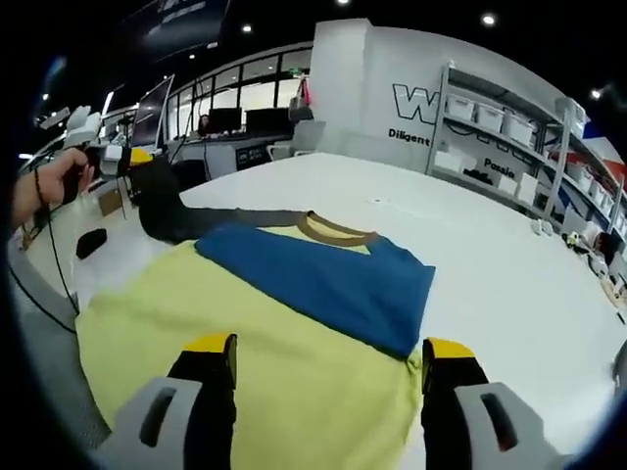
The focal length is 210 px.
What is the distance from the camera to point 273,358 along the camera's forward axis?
0.500 ft

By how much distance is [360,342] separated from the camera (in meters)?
0.173

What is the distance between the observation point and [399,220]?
0.401m

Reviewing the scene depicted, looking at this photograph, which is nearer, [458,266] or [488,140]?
[458,266]

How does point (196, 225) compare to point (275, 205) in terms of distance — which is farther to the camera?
point (275, 205)

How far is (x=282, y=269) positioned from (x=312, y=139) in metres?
2.132

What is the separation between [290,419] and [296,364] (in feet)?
0.163

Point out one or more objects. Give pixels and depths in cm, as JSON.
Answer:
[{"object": "sleeve", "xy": [167, 211], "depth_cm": 28.8}, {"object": "garment", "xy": [255, 332], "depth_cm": 17.2}, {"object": "blue panel", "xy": [317, 279], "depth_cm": 23.6}]

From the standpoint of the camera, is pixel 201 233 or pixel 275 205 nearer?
pixel 201 233

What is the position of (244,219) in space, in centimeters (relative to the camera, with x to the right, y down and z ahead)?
(-14.2, -4.4, 34.2)

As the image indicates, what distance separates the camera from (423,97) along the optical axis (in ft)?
5.960

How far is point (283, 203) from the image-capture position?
425mm

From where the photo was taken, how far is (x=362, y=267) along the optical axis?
0.849 ft

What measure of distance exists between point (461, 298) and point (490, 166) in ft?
8.682

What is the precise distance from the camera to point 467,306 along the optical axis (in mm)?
212

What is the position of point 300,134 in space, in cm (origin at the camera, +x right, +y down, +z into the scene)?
(-28.4, -124.4, 209.0)

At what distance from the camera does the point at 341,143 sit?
1.099 metres

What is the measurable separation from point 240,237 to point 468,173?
2214mm
